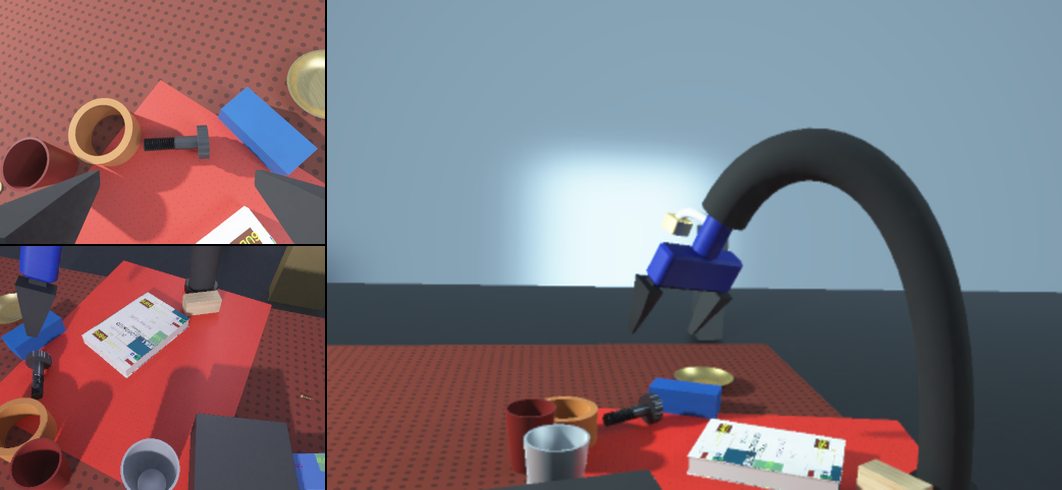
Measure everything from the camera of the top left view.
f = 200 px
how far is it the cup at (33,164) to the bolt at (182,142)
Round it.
0.22 meters

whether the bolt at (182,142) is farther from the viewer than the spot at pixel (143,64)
No

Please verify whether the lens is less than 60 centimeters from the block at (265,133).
Yes

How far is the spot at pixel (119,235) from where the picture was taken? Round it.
0.29 meters

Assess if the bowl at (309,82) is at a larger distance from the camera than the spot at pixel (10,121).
No

